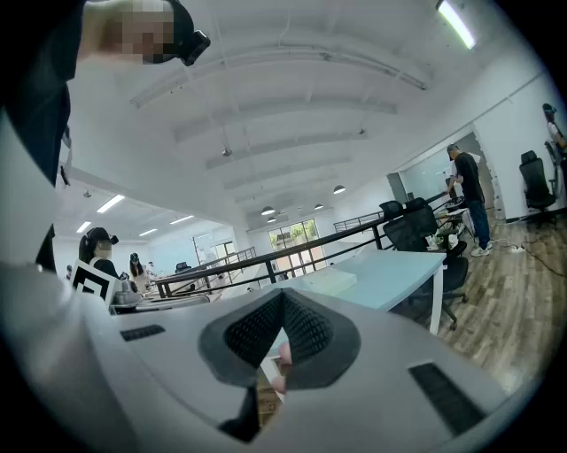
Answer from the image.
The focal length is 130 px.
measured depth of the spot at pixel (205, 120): 1.98 m
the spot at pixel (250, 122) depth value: 2.49 m
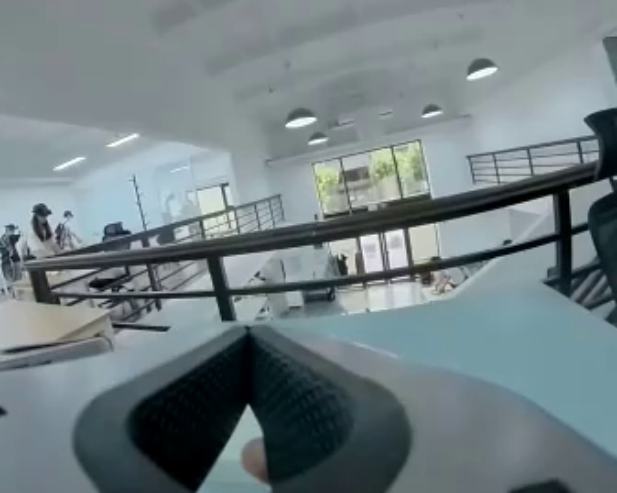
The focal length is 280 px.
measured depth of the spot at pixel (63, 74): 1.54 m
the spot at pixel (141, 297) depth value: 1.27 m
